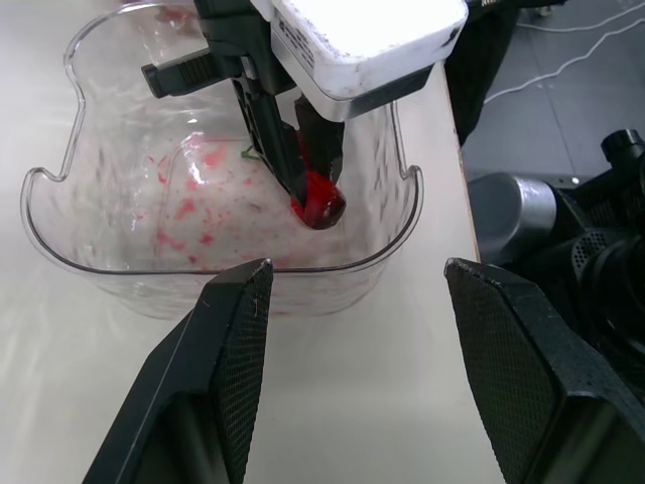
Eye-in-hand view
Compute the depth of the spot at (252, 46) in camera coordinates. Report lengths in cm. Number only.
13.1
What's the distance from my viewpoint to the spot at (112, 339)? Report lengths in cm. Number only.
18.6
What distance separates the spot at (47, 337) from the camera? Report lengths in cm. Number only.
18.4
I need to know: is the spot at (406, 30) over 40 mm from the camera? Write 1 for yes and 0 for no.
1
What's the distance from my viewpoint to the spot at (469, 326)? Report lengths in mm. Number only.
88
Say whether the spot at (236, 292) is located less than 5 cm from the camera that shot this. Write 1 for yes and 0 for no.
0
